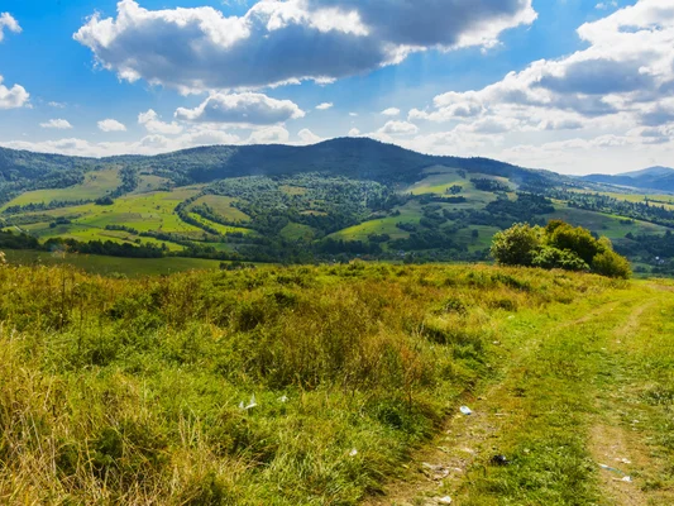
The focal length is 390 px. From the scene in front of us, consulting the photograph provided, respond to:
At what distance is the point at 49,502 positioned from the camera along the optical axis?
317 cm

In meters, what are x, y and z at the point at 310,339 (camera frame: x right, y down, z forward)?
(-0.58, 1.88, 8.50)

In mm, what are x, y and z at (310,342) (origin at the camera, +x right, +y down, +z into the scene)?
(-578, 1915, 8421)

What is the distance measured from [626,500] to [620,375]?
239 inches

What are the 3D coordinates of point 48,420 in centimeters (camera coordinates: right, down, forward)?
(-311, 181, 414)

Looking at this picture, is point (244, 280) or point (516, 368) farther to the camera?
point (244, 280)

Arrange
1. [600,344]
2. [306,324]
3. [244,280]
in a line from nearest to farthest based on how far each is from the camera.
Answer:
[306,324] → [600,344] → [244,280]

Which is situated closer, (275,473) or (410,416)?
(275,473)

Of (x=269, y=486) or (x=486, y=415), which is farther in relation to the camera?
(x=486, y=415)

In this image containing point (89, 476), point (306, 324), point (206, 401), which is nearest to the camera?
point (89, 476)

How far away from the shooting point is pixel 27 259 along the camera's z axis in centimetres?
1365

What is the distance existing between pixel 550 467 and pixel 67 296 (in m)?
10.7

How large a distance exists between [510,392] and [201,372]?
655 cm

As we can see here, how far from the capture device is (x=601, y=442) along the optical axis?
21.5 ft

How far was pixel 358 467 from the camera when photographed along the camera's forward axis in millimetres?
5164

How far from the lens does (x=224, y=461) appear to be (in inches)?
172

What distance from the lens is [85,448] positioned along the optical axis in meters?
4.18

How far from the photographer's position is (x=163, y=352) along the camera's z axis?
7685 millimetres

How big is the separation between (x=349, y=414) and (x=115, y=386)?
11.4 feet

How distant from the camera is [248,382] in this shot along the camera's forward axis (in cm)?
707

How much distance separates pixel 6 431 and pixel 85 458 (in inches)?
31.0

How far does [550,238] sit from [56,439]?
59.6m

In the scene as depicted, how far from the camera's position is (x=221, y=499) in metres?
3.90
